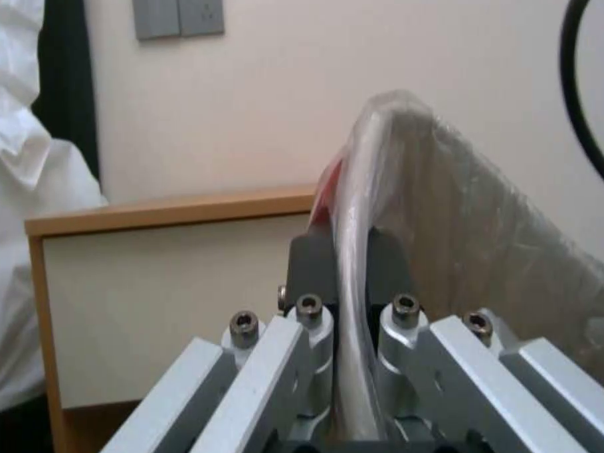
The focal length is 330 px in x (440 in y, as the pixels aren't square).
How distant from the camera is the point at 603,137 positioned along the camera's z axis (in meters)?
0.687

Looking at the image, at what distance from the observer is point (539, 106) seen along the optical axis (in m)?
0.681

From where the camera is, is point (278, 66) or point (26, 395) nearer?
point (26, 395)

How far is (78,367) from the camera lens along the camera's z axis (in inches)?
14.40

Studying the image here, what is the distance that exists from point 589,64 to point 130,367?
3.085 ft

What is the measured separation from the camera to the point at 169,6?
647 mm

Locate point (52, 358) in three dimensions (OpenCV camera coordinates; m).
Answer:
(-0.273, 0.109, 0.362)

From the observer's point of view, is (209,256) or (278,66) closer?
(209,256)

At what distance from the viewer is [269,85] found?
0.670m

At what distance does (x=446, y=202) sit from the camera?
15.8 centimetres

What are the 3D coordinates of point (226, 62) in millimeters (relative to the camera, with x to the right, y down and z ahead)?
(-152, -252, 664)

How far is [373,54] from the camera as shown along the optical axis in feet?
2.198

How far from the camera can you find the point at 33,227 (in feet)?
1.110

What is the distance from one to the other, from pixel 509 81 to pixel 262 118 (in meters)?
0.528

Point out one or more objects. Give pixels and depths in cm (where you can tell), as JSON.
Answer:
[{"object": "red band", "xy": [327, 179]}, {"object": "table", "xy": [169, 208], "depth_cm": 33.4}]

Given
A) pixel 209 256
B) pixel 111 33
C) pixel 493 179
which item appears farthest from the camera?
pixel 111 33

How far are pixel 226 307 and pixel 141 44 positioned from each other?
1.670 feet

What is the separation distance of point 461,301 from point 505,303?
0.078ft
